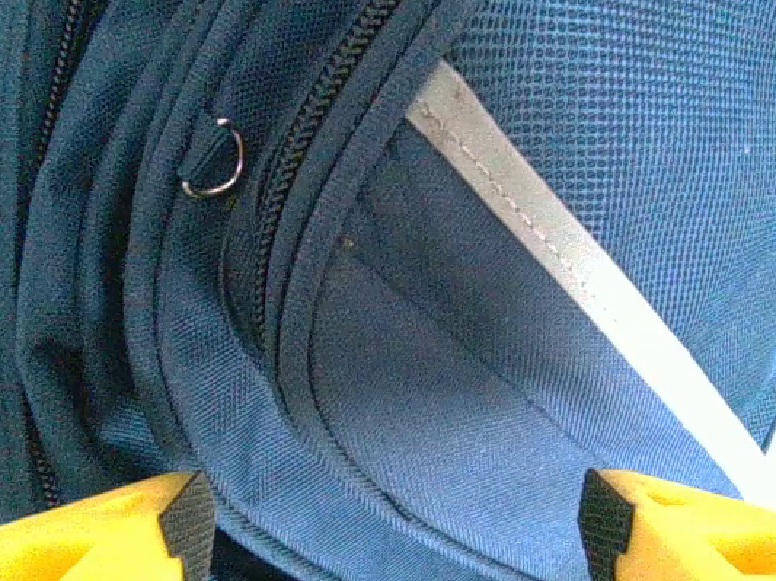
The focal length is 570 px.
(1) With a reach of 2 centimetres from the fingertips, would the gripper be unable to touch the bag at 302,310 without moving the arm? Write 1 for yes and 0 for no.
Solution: 1
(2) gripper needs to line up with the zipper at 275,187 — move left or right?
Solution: Left.
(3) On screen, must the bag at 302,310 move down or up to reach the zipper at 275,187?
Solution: Up.
